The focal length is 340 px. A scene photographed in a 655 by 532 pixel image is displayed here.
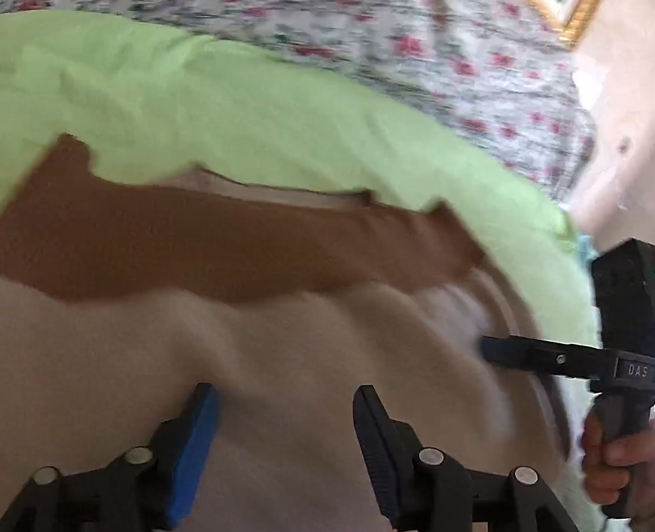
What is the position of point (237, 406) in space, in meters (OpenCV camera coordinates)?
(-0.036, 0.056, 0.123)

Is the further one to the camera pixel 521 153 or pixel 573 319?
pixel 521 153

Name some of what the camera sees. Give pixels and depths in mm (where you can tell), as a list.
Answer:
- floral bedsheet (346, 11)
- light green cloth (162, 98): 236 mm
- beige fleece garment (162, 375): 116 mm
- brown ribbed band (205, 250)

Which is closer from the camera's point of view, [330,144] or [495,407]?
[495,407]

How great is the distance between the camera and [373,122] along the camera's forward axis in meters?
0.361

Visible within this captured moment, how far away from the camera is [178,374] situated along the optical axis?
4.72 inches

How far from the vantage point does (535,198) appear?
63.0cm

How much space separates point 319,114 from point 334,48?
0.078m

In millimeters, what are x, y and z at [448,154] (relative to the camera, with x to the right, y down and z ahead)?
(175, -160, 440)

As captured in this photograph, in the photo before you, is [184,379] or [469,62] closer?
[184,379]

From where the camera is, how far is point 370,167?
1.123 feet

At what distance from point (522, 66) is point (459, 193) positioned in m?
0.295

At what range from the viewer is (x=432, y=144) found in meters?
0.418

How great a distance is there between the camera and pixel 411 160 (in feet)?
1.283

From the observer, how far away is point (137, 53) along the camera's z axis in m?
0.219

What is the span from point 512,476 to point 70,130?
30.5cm

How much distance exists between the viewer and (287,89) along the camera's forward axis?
0.305 m

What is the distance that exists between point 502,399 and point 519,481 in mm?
165
